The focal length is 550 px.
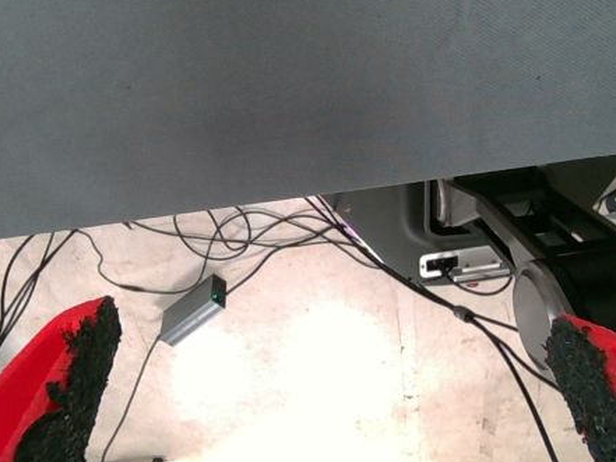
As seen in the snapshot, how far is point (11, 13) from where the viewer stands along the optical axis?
0.177 meters

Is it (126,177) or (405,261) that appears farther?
(405,261)

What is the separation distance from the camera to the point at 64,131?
8.08 inches

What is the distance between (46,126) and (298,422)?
1.906 metres

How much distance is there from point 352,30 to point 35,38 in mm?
113

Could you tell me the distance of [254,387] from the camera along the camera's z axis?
1.819 m

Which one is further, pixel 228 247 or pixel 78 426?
pixel 228 247

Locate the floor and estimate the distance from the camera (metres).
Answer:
(303,387), 1.841 metres

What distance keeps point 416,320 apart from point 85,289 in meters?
0.963

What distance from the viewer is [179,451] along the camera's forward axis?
2029mm

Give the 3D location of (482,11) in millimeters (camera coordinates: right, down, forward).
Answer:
(63, -80, 194)

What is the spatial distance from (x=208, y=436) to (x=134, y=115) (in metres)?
1.964

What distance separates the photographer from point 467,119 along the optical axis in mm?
220

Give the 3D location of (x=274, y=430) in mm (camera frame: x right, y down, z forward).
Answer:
(-122, 715, 1989)

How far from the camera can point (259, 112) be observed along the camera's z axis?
209mm

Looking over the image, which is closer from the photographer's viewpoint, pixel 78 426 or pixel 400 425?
pixel 78 426

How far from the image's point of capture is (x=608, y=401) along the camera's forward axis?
8.4 centimetres

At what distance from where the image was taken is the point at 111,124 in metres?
0.206
